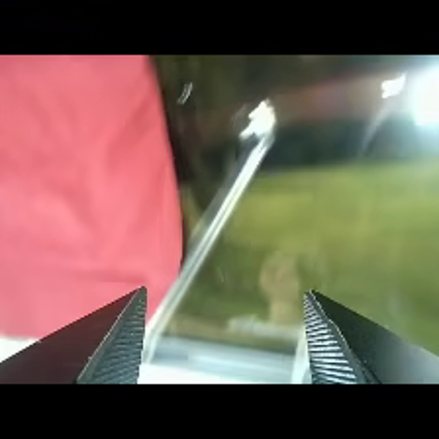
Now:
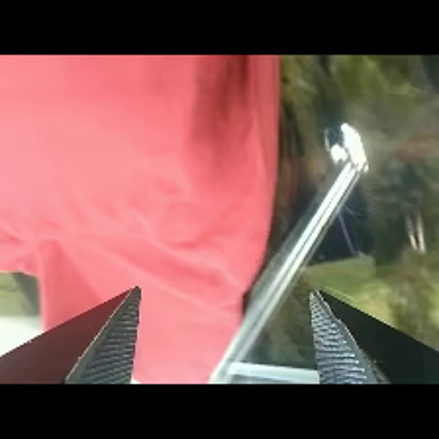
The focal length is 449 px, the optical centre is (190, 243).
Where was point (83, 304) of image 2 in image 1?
[52, 299]
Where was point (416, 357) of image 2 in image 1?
on the gripper
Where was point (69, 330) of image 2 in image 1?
on the gripper
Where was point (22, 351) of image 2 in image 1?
on the gripper
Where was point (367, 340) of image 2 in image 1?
on the gripper
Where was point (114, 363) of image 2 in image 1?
moved
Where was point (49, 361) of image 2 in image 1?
on the gripper
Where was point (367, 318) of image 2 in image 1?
on the gripper
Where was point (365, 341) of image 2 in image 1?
on the gripper
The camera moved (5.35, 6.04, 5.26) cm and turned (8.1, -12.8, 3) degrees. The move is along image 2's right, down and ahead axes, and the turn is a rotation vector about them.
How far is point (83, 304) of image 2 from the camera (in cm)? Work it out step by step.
Match in image 1: (52, 299)
Lens distortion: small
With the camera's turn undone = (52, 299) rotated by (-8.1, 12.8, -3) degrees = (159, 366)
Shift in x = 159 − 83 = 76 px
Pixels from centre = 159 − 190 = -31 px
Depth = (focal length × move right − pixels from centre × move ahead) / shift = (449 × 5.35 − (-31) × 5.26) / 76 = (2402.15 − (-163.06)) / 76 = 2565.21 / 76 = 33.8 cm
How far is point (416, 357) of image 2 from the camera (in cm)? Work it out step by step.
Match in image 1: it moves with the camera, so can't triangulate
Depth ≈ 11.5 cm
